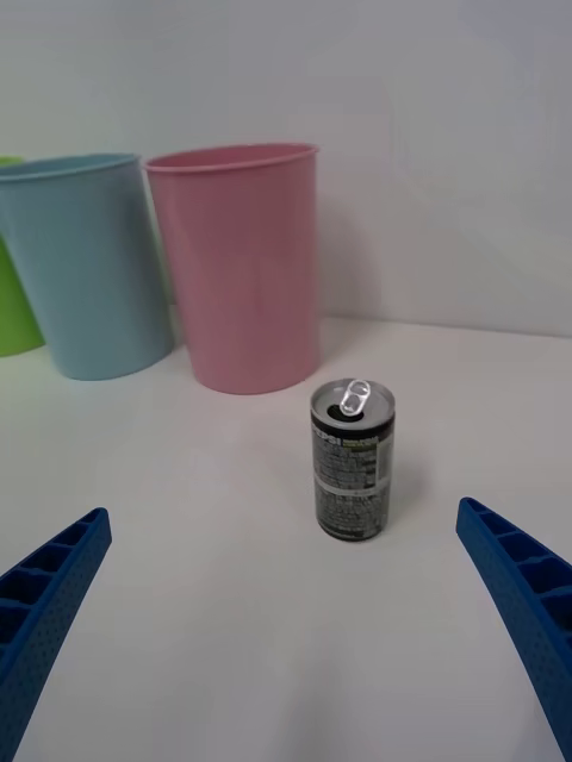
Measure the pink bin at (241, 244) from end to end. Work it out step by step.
Real span ≈ 25.7 cm
Edge pixels: (231, 147), (231, 392)
Span in pixels = 392 - 147 = 245 px
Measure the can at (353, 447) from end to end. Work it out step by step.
Real span ≈ 11.0 cm
Edge pixels: (353, 380), (353, 541)
Span in pixels = 541 - 380 = 161 px
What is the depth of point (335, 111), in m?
0.491
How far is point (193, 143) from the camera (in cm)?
56.1
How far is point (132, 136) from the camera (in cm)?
58.3
